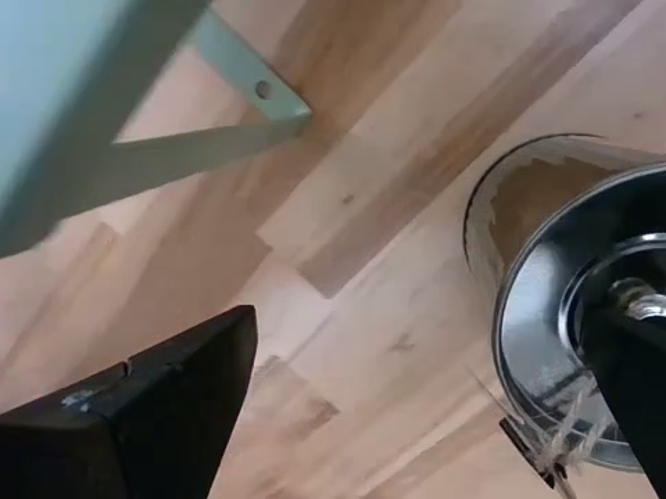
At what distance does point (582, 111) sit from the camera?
0.163m

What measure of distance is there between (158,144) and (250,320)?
4.2cm

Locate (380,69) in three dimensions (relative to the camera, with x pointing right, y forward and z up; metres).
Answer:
(0.019, 0.174, 0.070)

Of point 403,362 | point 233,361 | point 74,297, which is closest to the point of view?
point 233,361

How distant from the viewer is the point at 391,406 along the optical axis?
220mm

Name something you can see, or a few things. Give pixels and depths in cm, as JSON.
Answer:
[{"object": "tin", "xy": [645, 308], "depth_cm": 8.9}]

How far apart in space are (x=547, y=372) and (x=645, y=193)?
4.6 centimetres

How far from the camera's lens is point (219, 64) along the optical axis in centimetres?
18.5

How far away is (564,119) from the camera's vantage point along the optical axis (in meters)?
0.165

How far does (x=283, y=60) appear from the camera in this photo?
181mm

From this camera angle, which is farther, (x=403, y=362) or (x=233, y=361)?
(x=403, y=362)

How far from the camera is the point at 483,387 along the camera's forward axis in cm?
20.7

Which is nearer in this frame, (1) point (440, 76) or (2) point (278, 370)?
(1) point (440, 76)

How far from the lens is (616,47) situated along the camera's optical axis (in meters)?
0.154

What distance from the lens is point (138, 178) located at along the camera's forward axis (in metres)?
0.094

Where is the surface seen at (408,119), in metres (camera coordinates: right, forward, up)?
(0.030, 0.178, 0.052)

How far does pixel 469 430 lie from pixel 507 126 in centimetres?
14.5

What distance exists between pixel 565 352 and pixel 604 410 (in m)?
0.019
